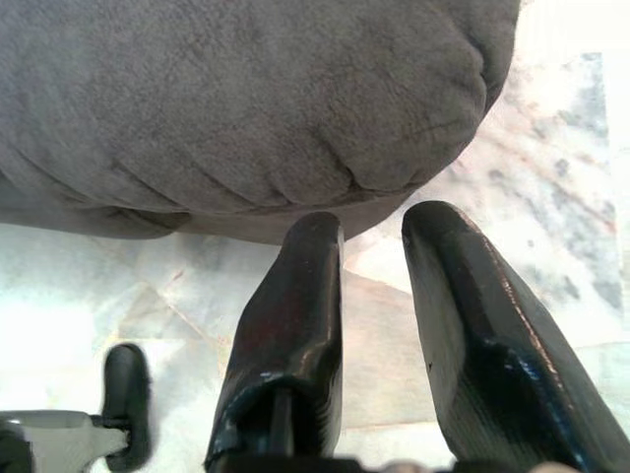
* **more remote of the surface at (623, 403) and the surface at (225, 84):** The surface at (623, 403).
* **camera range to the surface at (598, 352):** 650 mm.
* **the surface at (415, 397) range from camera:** 635 mm.
